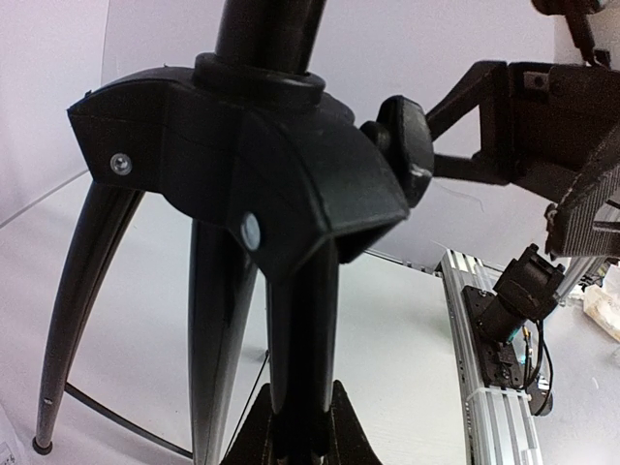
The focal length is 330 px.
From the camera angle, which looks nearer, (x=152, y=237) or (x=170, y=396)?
(x=170, y=396)

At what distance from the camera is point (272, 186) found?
53mm

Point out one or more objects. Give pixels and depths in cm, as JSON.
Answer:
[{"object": "leg", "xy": [300, 320], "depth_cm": 5.7}]

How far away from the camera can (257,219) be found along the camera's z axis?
5.7cm

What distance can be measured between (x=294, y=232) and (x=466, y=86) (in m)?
0.130

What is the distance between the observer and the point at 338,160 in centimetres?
5.4

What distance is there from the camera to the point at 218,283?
7.5cm

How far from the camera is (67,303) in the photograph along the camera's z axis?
0.286ft

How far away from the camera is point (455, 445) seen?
0.290m

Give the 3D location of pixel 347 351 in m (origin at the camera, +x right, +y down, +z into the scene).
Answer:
(0.057, 0.151, 0.381)

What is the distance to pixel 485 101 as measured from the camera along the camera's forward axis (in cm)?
13.5

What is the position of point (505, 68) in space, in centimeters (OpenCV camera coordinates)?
(10.3, -8.0, 13.1)

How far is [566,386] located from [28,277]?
2.639ft

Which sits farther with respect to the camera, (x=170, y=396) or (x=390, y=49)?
(x=390, y=49)

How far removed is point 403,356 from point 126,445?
33.5 cm

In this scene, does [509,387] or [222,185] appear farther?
[509,387]

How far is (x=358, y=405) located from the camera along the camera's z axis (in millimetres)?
320

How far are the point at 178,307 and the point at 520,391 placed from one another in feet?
1.546
